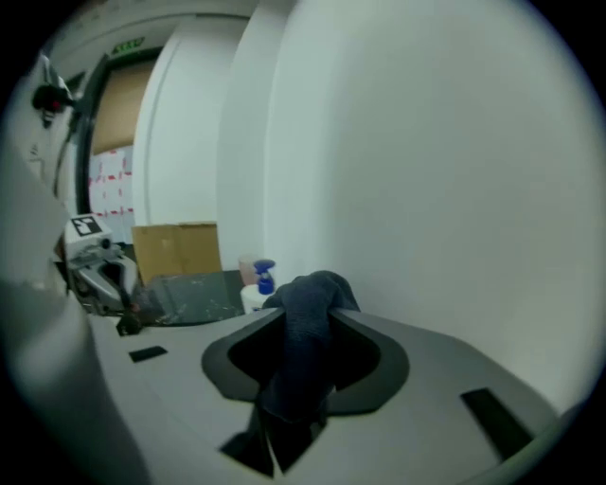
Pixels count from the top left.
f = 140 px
**Question:** Estimate depth: the cloth near (305, 350). A rough figure will do.
**Answer:** approximately 9 cm

**Question:** In this picture, how far from the camera is the spot at (352, 124)? A rough figure will do.
**Answer:** approximately 14 cm

**Question:** If I'm looking through this camera, how far away is the spot at (399, 203)? A rough figure will do.
**Answer:** approximately 10 cm

**Question:** What depth does the camera see the spot at (307, 268) at? A rough figure will do.
**Answer:** approximately 27 cm

**Question:** Give the depth of the spot at (393, 119) relative to the camera. A rough figure will do.
**Answer:** approximately 9 cm

**Question:** What's the camera depth reading for the spot at (396, 304)? A rough figure will do.
**Answer:** approximately 11 cm

**Question:** The spot at (431, 173) — depth? A rough figure will do.
**Answer:** approximately 8 cm

